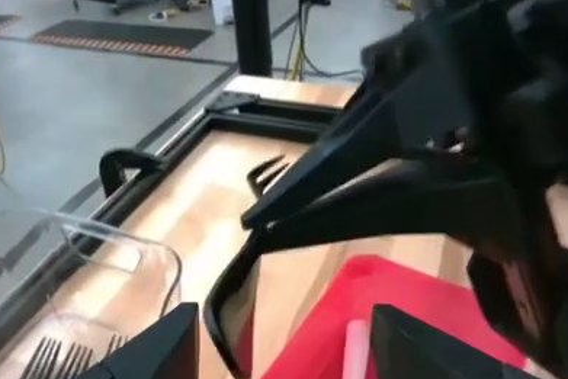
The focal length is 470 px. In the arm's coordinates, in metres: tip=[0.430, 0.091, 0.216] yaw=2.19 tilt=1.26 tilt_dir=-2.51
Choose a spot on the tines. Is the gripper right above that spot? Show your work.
Tines: at (257, 235)
Where the gripper would land: below the image
Error right in the image ≈ -0.006 m
Error up in the image ≈ 0.047 m
Image right, in the arm's axes = (cos(yaw), sin(yaw)) = (cos(2.19), sin(2.19)) = (-0.580, 0.814)
Image up, in the arm's axes = (-sin(yaw), cos(yaw)) = (-0.814, -0.580)
Move = error right * image right + error up * image up = -0.006 * (-0.580, 0.814) + 0.047 * (-0.814, -0.580) = (-0.035, -0.032) m
Target = tip + move = (0.430, 0.091) + (-0.035, -0.032) = (0.395, 0.059) m
Distance to move = sqrt((-0.035)^2 + (-0.032)^2) = 0.047 m
Lined up (within 0.02 m)? 0.047 >= 0.02, so no
